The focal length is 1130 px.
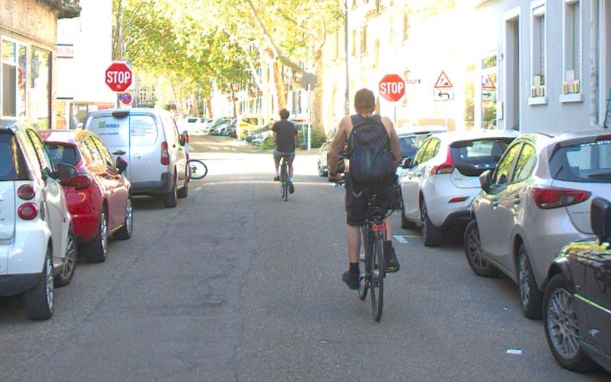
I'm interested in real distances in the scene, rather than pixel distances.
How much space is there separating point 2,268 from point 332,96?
60087 millimetres

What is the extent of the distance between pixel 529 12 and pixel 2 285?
18.5 metres

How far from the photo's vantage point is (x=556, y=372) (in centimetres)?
731

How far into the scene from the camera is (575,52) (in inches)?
864

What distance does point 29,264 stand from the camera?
8.70 meters

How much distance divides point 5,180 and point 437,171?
704cm

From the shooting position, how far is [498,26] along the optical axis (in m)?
28.4

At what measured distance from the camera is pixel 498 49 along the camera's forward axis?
2808 cm

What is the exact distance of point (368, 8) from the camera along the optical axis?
6951 centimetres

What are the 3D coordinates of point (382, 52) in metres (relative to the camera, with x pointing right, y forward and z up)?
(4.48, 65.78, 7.70)

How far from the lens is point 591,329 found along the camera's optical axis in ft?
23.0

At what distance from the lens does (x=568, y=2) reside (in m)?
22.0

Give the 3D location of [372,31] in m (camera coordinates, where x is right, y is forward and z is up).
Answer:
(4.10, 68.67, 9.29)

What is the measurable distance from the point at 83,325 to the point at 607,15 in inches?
527

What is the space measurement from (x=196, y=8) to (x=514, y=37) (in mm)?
35729

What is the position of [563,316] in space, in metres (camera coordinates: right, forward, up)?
(1.71, 7.58, -0.79)

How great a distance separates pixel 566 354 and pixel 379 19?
60283mm

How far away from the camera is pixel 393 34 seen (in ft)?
210
